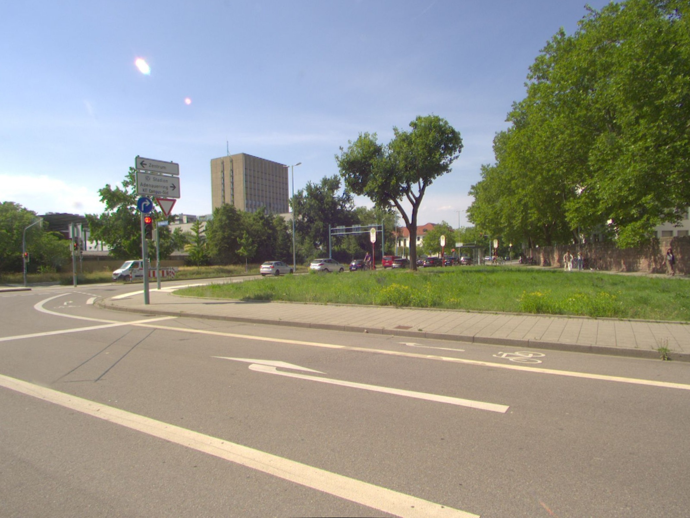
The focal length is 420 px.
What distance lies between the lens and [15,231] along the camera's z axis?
155 feet

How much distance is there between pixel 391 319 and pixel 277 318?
3062 mm

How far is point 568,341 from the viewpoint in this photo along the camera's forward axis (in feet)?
25.4

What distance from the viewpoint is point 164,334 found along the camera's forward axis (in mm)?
9517

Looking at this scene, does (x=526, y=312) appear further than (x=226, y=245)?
No

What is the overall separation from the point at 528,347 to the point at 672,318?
405 cm

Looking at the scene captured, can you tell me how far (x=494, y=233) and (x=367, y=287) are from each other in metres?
44.8

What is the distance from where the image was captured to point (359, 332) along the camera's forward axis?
382 inches

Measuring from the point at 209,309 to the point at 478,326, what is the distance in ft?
27.7

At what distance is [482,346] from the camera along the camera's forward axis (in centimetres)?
800

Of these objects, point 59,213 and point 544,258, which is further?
point 59,213

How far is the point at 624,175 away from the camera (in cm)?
2367

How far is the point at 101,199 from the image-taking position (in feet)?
180

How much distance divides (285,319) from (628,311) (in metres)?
8.27

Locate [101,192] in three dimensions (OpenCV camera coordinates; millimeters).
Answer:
(-31665, -8263, 54776)

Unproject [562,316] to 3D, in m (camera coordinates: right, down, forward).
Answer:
(5.19, 1.32, 10.17)

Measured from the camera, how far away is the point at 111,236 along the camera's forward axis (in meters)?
54.4

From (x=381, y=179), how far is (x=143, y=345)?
21718 mm

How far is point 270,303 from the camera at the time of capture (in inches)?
579

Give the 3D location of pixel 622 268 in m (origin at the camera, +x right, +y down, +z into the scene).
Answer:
(21.56, 0.74, 33.18)

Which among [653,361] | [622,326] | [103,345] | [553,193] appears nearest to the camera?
[653,361]

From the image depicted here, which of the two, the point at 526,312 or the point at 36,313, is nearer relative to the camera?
the point at 526,312

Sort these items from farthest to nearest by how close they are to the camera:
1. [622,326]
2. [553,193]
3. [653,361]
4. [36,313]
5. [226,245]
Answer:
1. [226,245]
2. [553,193]
3. [36,313]
4. [622,326]
5. [653,361]
